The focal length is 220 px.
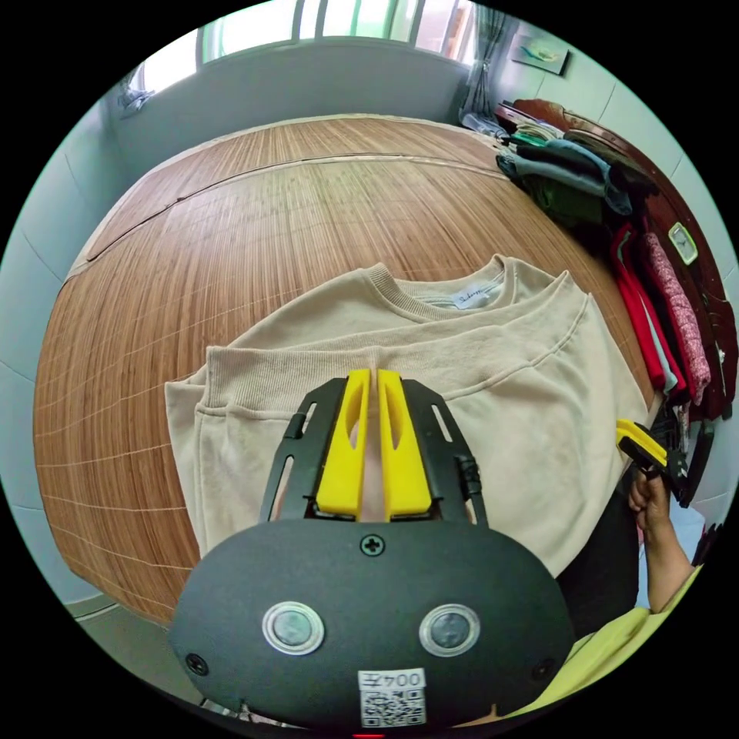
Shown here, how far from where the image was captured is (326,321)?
8.08 inches

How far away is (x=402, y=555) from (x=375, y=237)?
0.329 meters

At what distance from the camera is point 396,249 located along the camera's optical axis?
26.6cm

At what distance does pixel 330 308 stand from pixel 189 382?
161 mm

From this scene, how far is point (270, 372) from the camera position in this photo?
175 millimetres

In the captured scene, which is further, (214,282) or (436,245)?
(436,245)

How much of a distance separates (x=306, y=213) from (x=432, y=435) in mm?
357

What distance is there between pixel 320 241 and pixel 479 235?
27.0 centimetres

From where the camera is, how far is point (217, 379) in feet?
0.550

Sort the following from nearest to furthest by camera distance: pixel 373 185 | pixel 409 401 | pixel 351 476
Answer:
pixel 351 476 < pixel 409 401 < pixel 373 185

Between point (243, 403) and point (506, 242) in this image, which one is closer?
point (243, 403)

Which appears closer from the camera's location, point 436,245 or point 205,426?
point 205,426

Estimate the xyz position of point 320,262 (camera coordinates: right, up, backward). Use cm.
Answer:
(-6.4, 14.2, -24.5)

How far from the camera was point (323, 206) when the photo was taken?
281 mm

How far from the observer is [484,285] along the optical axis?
25.4cm

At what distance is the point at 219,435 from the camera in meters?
0.156

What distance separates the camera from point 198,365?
193mm

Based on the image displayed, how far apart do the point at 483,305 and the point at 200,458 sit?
335 mm

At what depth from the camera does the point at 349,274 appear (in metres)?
0.212

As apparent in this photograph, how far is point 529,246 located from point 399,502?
1.670 feet

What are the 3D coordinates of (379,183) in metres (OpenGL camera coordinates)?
(0.013, 0.372, -0.320)

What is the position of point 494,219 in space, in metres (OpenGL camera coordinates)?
(0.252, 0.326, -0.336)

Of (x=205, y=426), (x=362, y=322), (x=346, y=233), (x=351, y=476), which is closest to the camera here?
(x=351, y=476)
